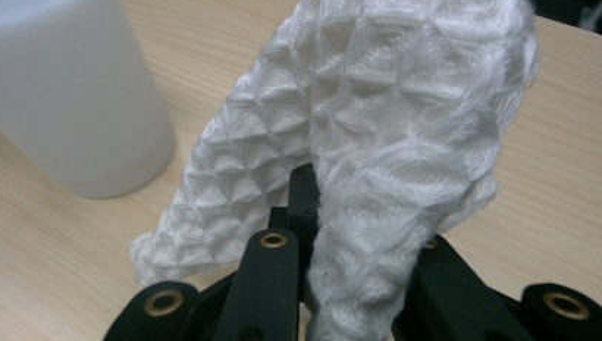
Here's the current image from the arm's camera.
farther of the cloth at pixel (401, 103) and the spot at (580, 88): spot at (580, 88)
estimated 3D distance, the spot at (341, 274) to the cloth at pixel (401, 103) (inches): 1.4
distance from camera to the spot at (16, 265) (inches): 7.2
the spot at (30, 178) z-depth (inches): 8.4
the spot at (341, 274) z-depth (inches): 2.5
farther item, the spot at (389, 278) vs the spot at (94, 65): spot at (94, 65)
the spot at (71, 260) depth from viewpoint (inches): 7.3
